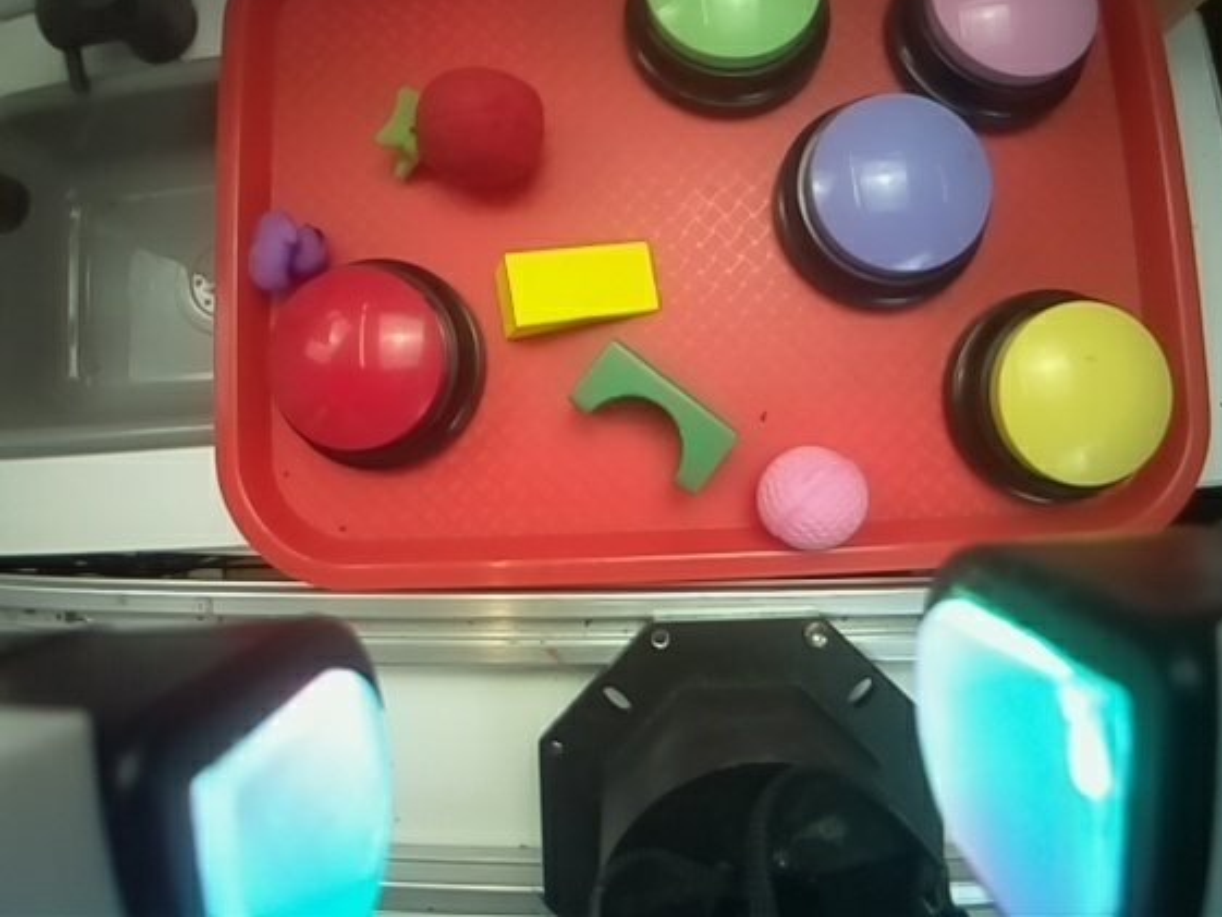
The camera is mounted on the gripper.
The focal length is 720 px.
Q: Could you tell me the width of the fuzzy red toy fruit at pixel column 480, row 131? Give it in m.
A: 0.045 m
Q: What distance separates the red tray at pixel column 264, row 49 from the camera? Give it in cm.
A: 30.7 cm
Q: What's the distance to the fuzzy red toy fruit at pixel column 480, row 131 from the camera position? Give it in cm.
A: 28.1 cm
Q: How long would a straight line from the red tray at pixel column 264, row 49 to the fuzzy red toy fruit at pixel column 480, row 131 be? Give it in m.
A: 0.120 m
